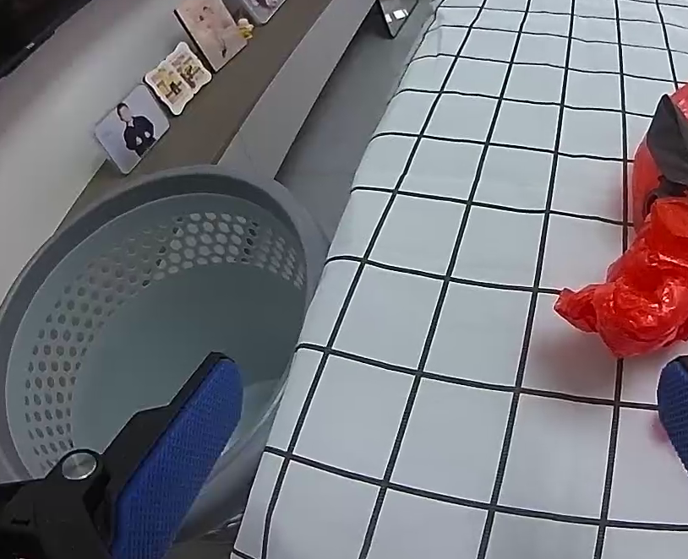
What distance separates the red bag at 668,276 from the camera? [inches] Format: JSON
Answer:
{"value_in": 5.8}
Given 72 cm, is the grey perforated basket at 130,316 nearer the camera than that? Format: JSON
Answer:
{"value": true}
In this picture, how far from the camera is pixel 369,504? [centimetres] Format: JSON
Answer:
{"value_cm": 17.5}
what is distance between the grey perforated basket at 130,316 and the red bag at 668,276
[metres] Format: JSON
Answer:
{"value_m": 0.409}
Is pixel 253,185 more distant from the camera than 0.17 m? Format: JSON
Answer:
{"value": true}
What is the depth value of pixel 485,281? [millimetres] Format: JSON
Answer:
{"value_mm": 219}
